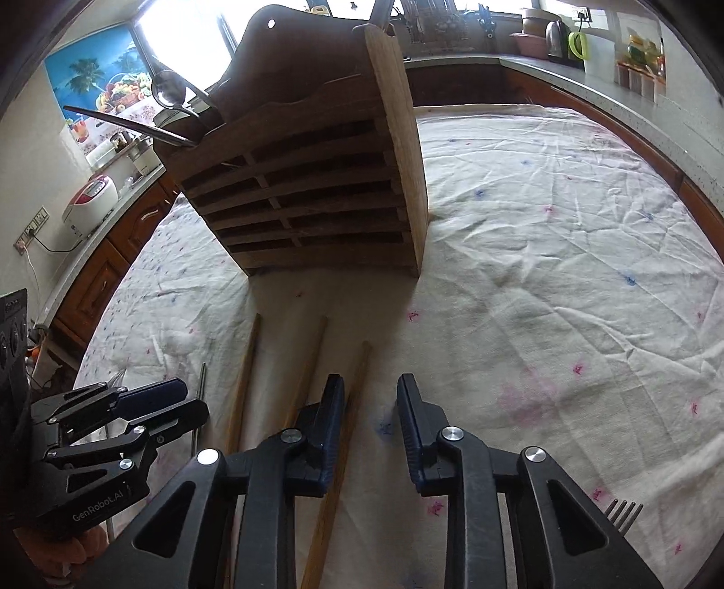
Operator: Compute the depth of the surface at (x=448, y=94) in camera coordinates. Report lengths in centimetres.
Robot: 81 centimetres.
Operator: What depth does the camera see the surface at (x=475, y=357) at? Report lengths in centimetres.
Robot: 13 centimetres.
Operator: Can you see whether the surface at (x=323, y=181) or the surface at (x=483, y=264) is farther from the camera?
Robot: The surface at (x=483, y=264).
